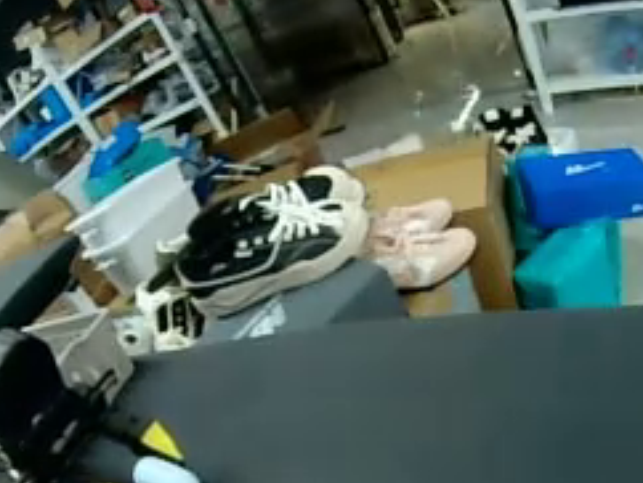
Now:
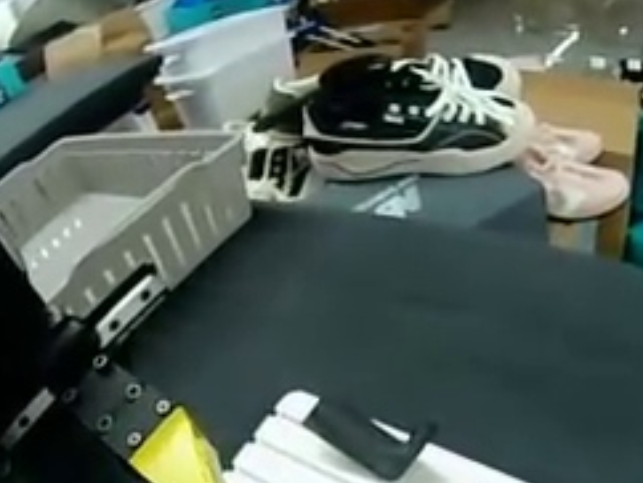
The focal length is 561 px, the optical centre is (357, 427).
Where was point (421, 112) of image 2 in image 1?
[265, 240]
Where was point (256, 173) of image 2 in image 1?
[162, 326]
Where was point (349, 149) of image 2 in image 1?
[218, 289]
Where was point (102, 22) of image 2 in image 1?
[27, 207]
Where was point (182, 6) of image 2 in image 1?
[94, 176]
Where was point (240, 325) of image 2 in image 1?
hidden
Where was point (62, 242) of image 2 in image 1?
hidden
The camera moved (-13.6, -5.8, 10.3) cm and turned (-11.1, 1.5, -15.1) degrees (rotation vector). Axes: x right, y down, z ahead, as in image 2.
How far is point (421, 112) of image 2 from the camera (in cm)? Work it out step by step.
In image 1: (265, 240)
Lens distortion: too large to triangulate
Depth by eye ~ 60.3 cm
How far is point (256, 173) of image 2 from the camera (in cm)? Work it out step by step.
In image 1: (162, 326)
Lens distortion: too large to triangulate
Depth by eye ~ 79.3 cm
